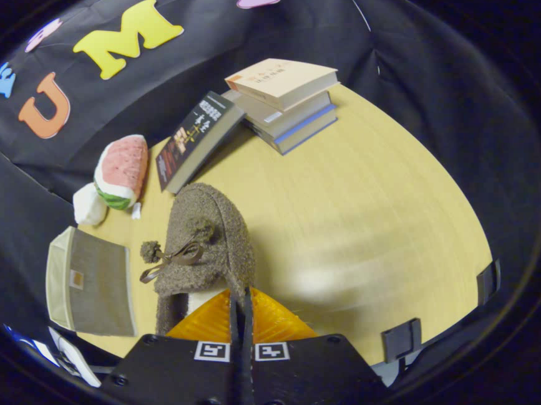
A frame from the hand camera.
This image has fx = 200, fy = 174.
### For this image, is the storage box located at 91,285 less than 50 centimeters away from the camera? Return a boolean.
true

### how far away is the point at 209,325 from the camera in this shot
around 8.4 centimeters

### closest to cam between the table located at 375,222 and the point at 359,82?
the table located at 375,222

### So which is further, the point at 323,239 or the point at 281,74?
the point at 281,74

